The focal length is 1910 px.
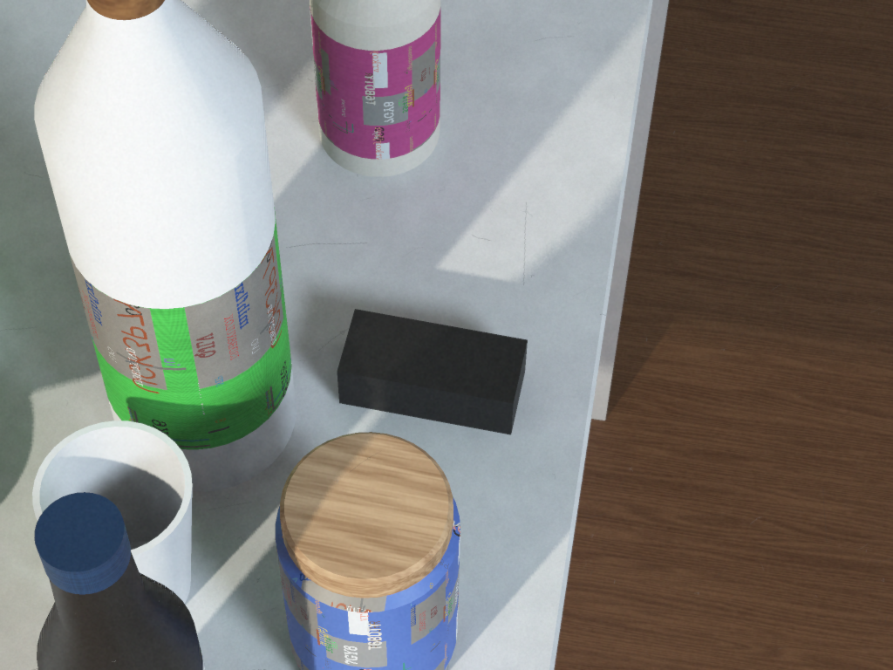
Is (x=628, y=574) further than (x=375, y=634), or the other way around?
(x=628, y=574)

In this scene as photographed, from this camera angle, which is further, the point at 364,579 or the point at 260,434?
the point at 260,434

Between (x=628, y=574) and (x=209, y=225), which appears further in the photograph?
(x=628, y=574)

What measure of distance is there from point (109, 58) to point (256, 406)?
0.735 ft

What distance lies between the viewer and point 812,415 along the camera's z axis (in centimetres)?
177.5

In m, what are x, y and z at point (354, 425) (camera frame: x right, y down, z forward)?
(-0.045, 0.044, 0.932)

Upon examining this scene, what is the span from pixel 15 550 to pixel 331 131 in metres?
0.273

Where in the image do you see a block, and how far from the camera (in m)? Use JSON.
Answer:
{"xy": [432, 371], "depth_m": 0.915}

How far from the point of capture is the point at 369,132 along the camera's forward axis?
0.986 m

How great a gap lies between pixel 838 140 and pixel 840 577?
0.497m

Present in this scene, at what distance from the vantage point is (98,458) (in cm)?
83.8

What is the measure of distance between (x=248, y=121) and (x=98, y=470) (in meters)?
0.197

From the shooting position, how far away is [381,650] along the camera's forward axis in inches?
31.32

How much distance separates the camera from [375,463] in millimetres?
779

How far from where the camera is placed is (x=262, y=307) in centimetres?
81.9

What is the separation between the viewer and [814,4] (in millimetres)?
2059

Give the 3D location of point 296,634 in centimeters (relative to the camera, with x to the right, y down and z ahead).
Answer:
(-6.4, 12.9, 82.2)

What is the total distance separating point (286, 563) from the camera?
0.774 meters
